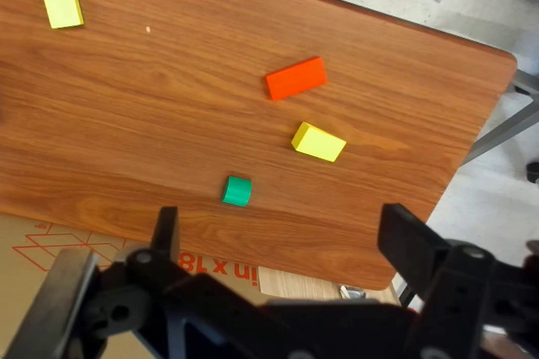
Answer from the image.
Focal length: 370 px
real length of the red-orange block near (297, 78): 0.062 metres
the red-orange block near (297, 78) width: 0.029 metres
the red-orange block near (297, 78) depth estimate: 0.403 metres
